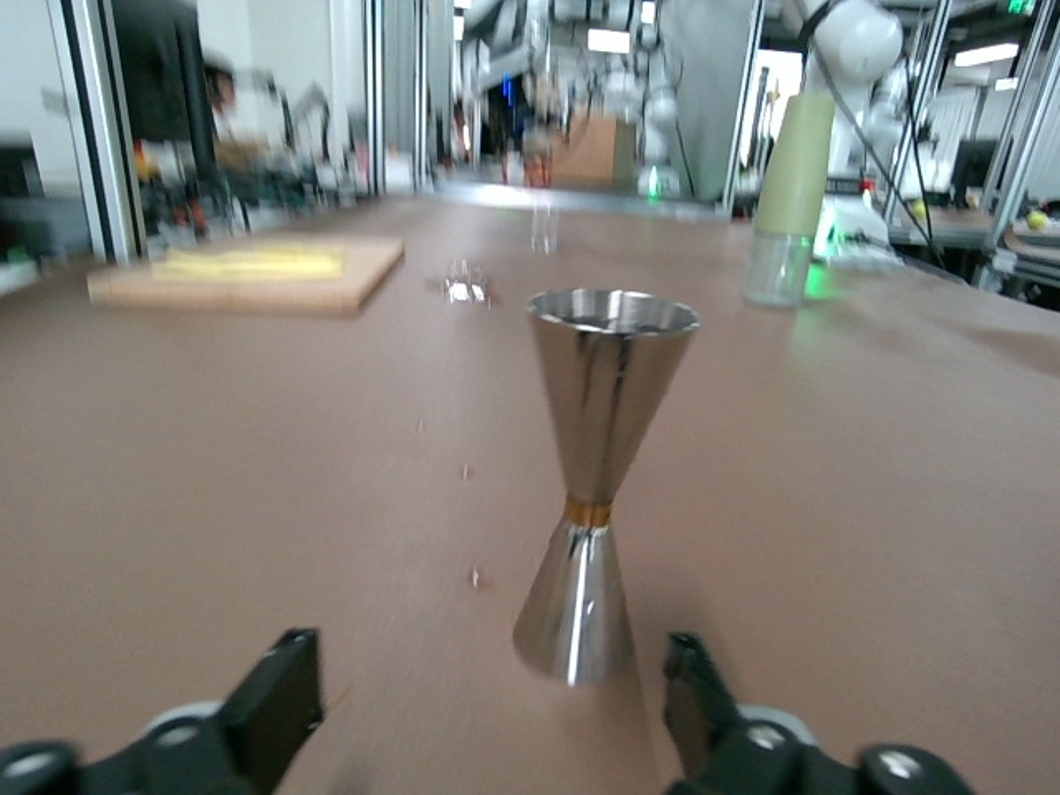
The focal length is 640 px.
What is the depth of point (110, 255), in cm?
68.7
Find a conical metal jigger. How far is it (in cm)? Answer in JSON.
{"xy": [613, 346], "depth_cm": 15.7}
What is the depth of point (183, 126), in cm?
133.8
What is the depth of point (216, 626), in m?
0.209
